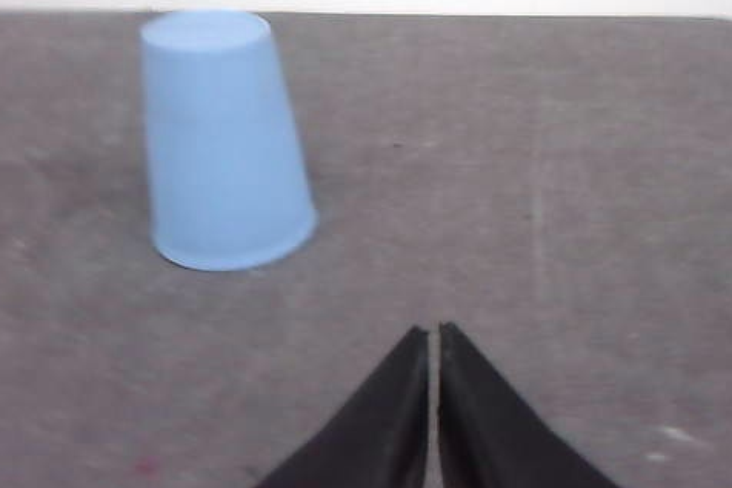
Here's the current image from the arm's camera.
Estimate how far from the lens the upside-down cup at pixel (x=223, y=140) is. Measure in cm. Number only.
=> 31.8
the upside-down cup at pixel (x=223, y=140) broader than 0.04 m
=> Yes.
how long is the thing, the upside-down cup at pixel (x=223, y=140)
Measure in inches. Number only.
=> 4.9
